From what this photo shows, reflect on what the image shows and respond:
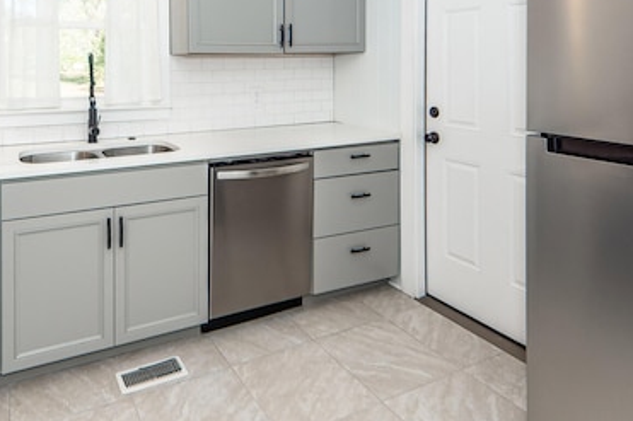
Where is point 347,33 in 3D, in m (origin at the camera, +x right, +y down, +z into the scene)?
(0.18, -1.09, 3.45)

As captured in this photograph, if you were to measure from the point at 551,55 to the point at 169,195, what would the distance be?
167 cm

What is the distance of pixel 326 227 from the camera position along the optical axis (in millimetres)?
3158

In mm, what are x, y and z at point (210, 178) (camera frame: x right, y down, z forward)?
(-513, -157, 2655)

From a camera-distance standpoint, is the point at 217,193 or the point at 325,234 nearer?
the point at 217,193

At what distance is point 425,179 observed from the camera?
337cm

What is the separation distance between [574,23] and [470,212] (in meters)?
1.78

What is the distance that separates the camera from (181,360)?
260cm

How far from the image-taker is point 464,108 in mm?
3071

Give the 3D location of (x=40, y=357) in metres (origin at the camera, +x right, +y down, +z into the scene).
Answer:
(-1.17, 0.63, 2.28)

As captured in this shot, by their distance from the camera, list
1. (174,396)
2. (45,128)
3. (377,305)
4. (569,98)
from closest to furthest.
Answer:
(569,98) → (174,396) → (45,128) → (377,305)

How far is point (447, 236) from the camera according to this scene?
3299 millimetres

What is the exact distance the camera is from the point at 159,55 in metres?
3.09

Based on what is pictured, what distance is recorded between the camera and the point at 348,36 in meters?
3.46

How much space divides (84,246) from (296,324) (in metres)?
1.22

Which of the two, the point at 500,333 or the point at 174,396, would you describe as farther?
the point at 500,333

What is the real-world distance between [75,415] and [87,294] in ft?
1.62

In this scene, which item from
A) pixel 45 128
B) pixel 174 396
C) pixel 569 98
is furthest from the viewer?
pixel 45 128

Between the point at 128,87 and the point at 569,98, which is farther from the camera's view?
the point at 128,87

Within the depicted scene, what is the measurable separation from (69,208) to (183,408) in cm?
95

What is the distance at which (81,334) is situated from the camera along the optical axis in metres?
2.38

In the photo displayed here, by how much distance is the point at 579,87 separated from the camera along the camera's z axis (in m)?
1.44

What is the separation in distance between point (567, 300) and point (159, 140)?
7.25ft
